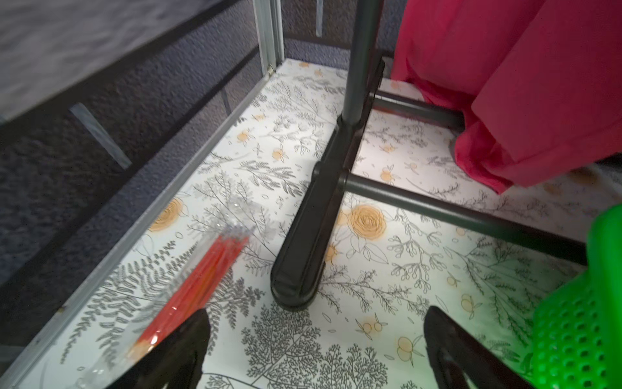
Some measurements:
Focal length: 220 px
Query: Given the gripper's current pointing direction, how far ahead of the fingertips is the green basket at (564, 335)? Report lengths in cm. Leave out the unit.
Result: 2.5
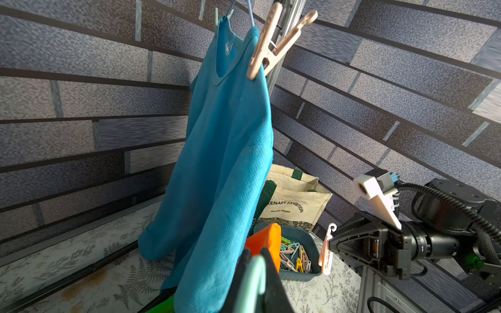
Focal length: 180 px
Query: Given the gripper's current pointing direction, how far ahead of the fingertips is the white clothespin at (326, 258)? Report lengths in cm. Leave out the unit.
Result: 12.8
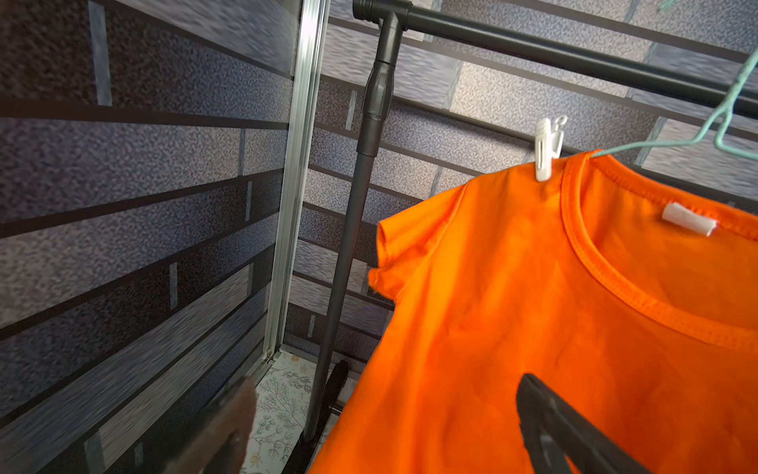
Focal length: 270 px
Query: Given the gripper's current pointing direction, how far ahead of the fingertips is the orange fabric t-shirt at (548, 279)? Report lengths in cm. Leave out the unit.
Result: 14.0
